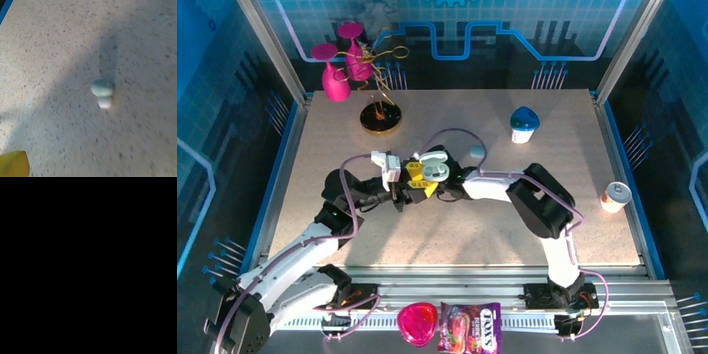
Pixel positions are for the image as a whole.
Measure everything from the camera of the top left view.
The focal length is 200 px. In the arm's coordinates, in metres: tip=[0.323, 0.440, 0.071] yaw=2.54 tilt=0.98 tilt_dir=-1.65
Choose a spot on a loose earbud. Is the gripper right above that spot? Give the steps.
Loose earbud: pixel (102, 93)
Going straight down, the gripper lands at: (158, 159)
Error right in the image ≈ -0.040 m
Error up in the image ≈ 0.053 m
Image right, in the arm's axes = (cos(yaw), sin(yaw)) = (cos(2.54), sin(2.54)) = (-0.824, 0.566)
Image up, in the arm's axes = (-sin(yaw), cos(yaw)) = (-0.566, -0.824)
Move = error right · image right + error up · image up = -0.040 · (-0.824, 0.566) + 0.053 · (-0.566, -0.824) = (0.003, -0.066) m
Goal = tip + move = (0.323, 0.440) + (0.003, -0.066) = (0.326, 0.374) m
Distance to move = √(0.003² + (-0.066)²) = 0.066 m
Lined up (within 0.02 m)? 0.066 ≥ 0.02, so no
